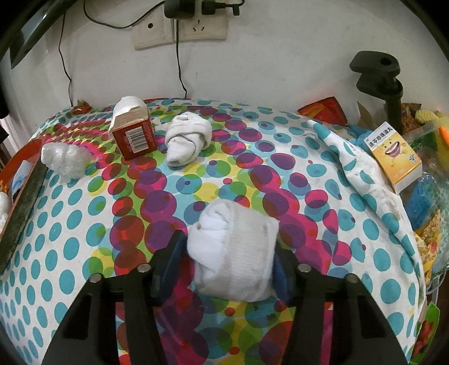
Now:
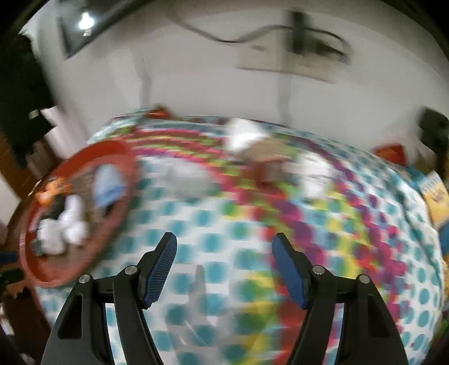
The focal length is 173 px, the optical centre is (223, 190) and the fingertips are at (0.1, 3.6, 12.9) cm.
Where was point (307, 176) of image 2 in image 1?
[172, 137]
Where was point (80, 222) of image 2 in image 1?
[4, 214]
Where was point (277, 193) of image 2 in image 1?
[144, 163]
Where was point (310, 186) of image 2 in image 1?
[173, 147]
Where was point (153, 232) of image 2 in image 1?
[43, 215]
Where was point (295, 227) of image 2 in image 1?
[150, 197]
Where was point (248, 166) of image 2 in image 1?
[116, 139]
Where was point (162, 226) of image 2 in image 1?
[48, 209]
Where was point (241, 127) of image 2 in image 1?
[120, 103]
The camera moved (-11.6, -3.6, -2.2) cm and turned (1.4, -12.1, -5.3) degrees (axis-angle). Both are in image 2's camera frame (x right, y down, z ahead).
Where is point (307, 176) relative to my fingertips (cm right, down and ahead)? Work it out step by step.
In image 1: (172, 137)
Lens distortion: too large to triangulate
Depth by eye ≈ 19.6 cm
Right of the camera ≈ 10.3 cm
Down from the camera ≈ -1.7 cm
From the fingertips = (right, down, depth) - fingertips = (10.3, -1.7, 19.6) - (0.1, 3.6, 12.9) = (10.2, -5.3, 6.7) cm
Is that point where the fingertips would close? no
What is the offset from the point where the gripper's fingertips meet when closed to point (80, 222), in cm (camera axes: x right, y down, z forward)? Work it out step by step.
In image 1: (4, 214)
Lens distortion: too large to triangulate
Depth by eye ≈ 18.1 cm
Right of the camera ≈ -20.4 cm
Down from the camera ≈ 4.5 cm
From the fingertips = (right, down, depth) - fingertips = (-20.4, 4.5, 18.1) - (0.1, 3.6, 12.9) = (-20.5, 0.9, 5.2) cm
Is that point where the fingertips would close? no
